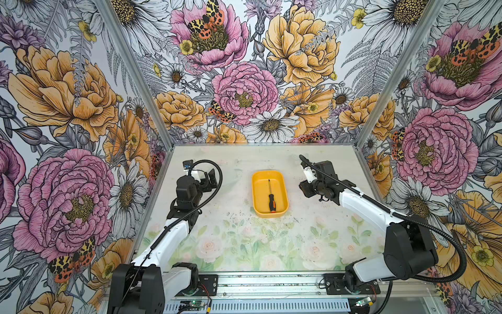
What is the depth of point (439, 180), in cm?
73.5
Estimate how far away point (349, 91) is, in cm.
101.0
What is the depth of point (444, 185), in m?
0.716
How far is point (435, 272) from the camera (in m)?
0.754
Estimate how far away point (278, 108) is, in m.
1.071
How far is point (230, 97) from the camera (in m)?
1.033
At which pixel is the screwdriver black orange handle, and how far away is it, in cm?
(272, 207), 93.6 cm
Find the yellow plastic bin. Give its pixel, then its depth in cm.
(261, 189), 104.4 cm
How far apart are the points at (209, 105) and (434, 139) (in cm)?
100.6
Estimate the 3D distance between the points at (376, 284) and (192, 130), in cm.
115.9
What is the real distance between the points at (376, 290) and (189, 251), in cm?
74.1
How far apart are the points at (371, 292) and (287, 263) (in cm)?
31.8
